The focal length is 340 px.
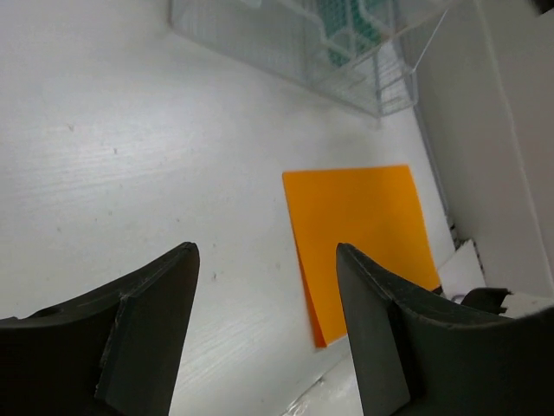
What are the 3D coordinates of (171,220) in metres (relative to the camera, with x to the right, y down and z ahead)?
(-0.111, 0.008, 0.351)

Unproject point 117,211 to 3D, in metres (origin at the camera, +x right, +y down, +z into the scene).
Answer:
(-0.153, -0.001, 0.318)

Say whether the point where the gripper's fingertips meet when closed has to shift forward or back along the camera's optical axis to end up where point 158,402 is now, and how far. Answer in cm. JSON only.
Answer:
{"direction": "back", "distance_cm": 4.8}

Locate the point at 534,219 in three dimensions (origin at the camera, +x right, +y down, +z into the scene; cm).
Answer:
(52.4, 1.4, 68.8)

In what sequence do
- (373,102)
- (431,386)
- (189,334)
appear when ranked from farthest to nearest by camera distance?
(373,102) > (189,334) > (431,386)

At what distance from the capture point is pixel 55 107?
299mm

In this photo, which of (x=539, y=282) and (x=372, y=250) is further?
(x=539, y=282)

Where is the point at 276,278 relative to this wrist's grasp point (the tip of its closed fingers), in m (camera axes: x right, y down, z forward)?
(0.002, 0.066, 0.274)

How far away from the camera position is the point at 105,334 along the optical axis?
2.79 inches

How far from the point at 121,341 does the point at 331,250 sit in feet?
1.41

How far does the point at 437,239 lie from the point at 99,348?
722mm

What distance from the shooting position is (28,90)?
11.36 inches

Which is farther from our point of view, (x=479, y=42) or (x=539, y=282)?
(x=539, y=282)

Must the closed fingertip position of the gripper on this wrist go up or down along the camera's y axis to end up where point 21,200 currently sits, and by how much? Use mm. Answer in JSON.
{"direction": "up", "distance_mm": 26}

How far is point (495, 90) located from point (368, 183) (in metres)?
0.36

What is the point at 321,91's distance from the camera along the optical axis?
535 millimetres

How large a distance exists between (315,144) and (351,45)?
178 millimetres

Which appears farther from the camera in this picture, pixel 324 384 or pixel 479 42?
pixel 479 42

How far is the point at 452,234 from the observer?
0.76 m

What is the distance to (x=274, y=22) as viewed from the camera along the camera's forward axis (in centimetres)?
49.4

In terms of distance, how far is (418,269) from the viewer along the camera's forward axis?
63.1cm

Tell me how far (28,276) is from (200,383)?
186mm

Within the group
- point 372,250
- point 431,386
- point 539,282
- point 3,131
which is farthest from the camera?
point 539,282

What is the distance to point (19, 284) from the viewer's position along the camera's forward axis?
264 millimetres

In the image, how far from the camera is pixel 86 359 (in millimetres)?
64

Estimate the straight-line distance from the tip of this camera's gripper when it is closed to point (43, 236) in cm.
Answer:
23.0

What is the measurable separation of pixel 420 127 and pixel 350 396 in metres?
0.55
